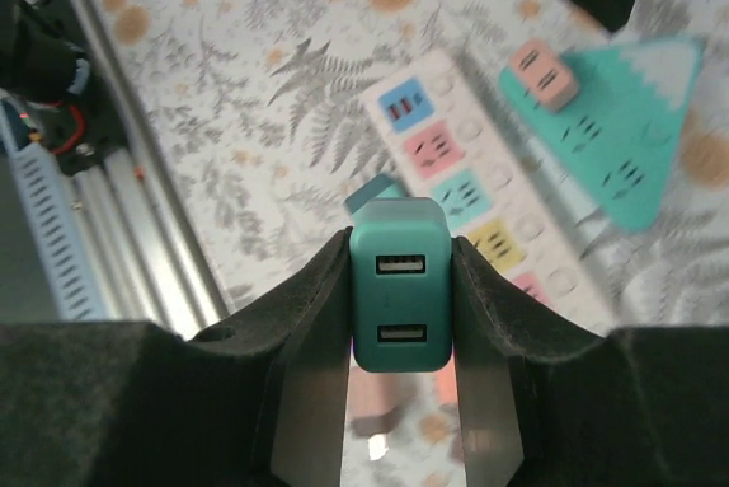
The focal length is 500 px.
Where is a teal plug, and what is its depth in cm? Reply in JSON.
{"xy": [401, 303], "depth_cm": 12.3}
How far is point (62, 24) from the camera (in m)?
0.503
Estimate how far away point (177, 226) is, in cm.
43.5
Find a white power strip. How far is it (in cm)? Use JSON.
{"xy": [440, 150], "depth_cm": 37.0}
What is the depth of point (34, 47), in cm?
42.7
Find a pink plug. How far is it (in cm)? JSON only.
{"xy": [549, 78], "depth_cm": 31.5}
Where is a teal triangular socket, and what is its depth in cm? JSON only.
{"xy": [621, 144], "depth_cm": 33.9}
